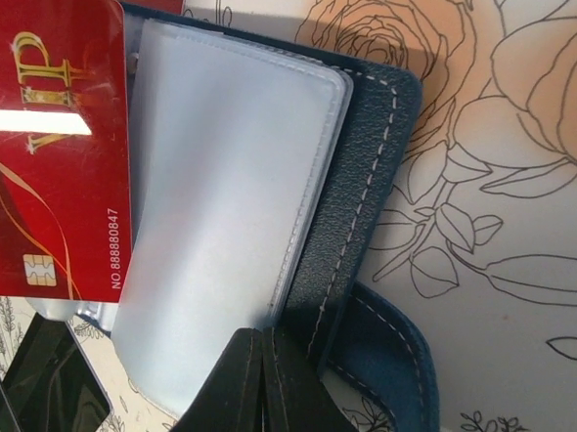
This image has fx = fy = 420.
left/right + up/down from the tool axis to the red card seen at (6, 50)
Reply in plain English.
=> 2.4 inches left and 2.4 inches up should do it.
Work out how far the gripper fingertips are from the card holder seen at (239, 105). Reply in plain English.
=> Close to 2.2 inches.
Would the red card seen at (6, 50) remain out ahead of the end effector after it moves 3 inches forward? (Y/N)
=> N
